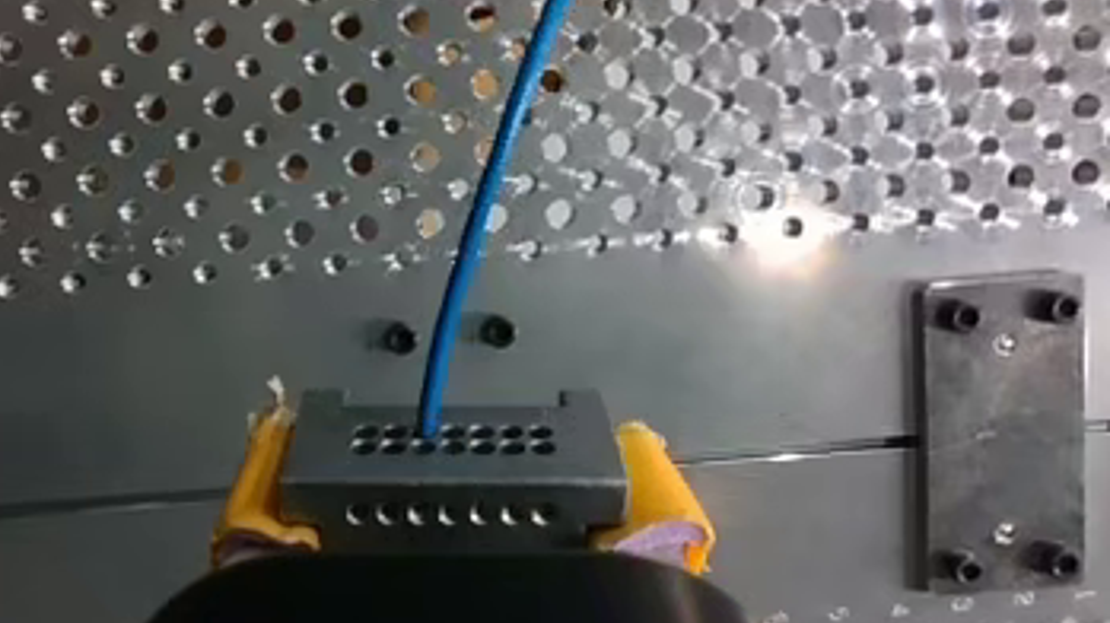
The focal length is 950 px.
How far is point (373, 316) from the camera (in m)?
0.295
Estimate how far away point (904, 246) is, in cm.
29.4
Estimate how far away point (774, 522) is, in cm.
30.5
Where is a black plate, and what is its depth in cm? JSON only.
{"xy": [1003, 437], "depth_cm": 29.7}
